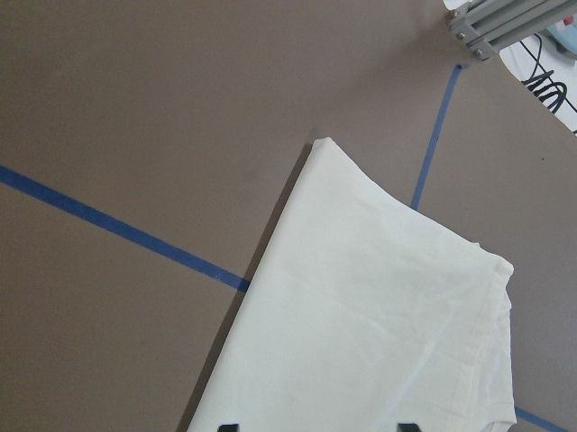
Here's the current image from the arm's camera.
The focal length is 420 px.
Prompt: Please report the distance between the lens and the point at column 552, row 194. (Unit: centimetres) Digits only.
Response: 56.3

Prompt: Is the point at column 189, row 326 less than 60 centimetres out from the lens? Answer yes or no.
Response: yes

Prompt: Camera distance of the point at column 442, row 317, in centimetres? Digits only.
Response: 43.9

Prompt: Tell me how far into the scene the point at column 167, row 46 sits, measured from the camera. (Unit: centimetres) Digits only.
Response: 33.0

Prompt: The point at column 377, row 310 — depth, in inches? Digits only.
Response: 15.7

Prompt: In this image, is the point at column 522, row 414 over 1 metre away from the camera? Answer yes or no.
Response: no

